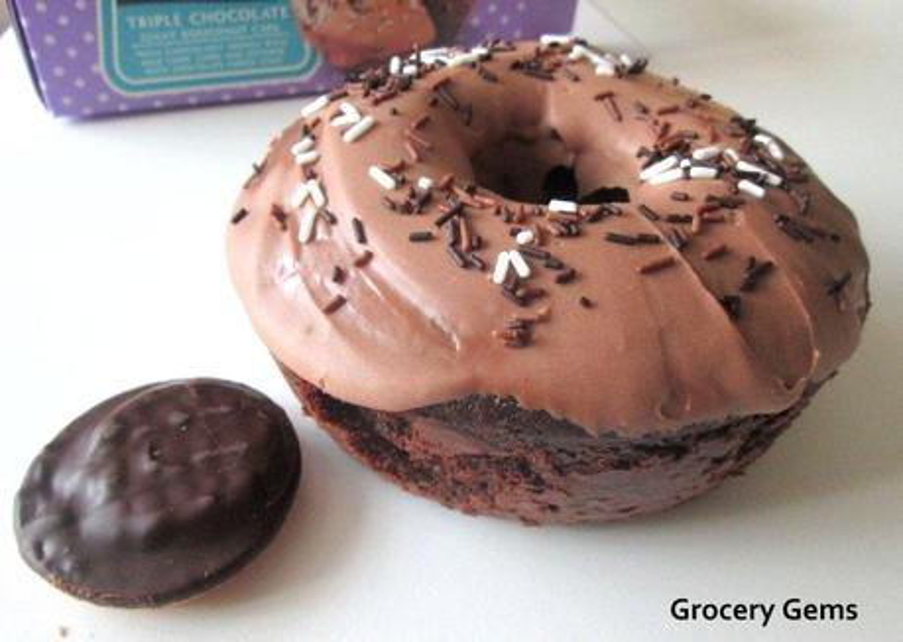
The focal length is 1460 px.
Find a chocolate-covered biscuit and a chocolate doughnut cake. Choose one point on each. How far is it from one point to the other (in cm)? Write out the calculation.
Chocolate-covered biscuit: at (158, 493), depth ≈ 27.1 cm
Chocolate doughnut cake: at (547, 280), depth ≈ 25.7 cm
Offset across the image ≈ 8.1 cm
Depth offset = 27.1 − 25.7 = 1.4 cm
Straight-line distance = √(offset across the image² + depth offset²) = √(8.1² + 1.4²) = 8.2 cm
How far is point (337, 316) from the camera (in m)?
0.262
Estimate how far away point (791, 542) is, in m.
0.285
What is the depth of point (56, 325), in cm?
32.4
